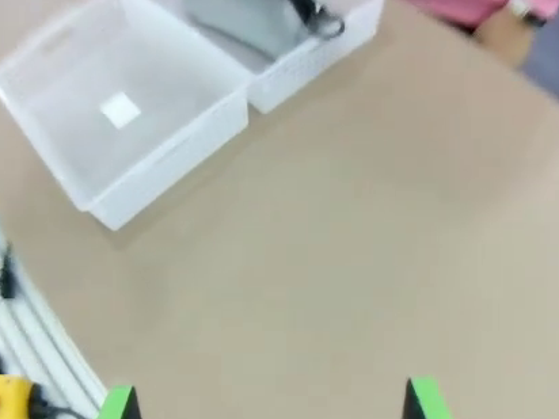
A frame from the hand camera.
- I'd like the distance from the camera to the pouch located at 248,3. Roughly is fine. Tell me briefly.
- The pouch located at 248,3 sits 57 cm from the camera.
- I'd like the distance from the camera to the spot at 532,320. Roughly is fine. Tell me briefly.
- The spot at 532,320 sits 42 cm from the camera.
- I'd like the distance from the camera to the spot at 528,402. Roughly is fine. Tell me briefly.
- The spot at 528,402 sits 39 cm from the camera.
